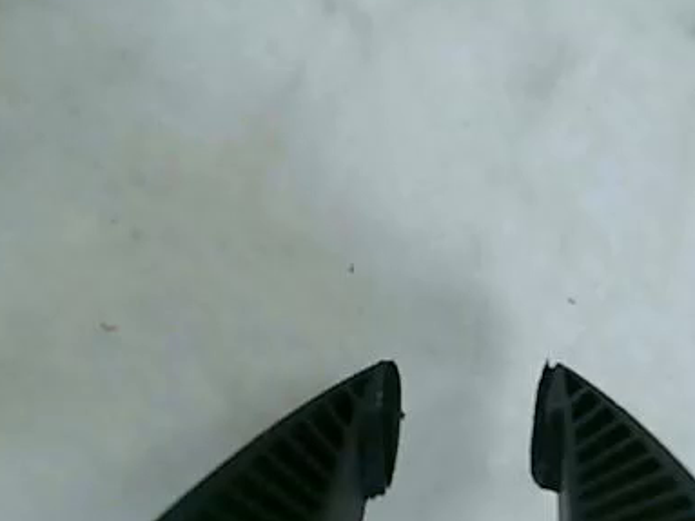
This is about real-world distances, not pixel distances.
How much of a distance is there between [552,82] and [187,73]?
0.246 feet

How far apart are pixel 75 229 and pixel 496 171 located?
0.282 feet

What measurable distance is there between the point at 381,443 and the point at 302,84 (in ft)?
0.26

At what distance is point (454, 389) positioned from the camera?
0.17 metres

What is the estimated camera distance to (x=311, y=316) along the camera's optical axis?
0.17m

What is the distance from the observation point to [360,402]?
0.13m

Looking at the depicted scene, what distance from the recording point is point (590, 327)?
176 mm

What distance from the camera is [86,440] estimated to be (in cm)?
17.4

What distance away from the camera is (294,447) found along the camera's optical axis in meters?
0.12

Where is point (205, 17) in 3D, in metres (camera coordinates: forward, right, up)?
(0.170, -0.027, 0.048)

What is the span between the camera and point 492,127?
173 millimetres

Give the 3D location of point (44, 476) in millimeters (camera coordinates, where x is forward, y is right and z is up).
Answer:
(174, -61, -44)

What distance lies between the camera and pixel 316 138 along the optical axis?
172 mm

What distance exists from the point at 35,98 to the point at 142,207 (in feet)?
0.09

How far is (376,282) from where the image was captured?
0.568 ft

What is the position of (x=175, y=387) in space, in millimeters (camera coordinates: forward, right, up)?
(173, -35, -26)

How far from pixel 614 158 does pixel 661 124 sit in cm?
1.3
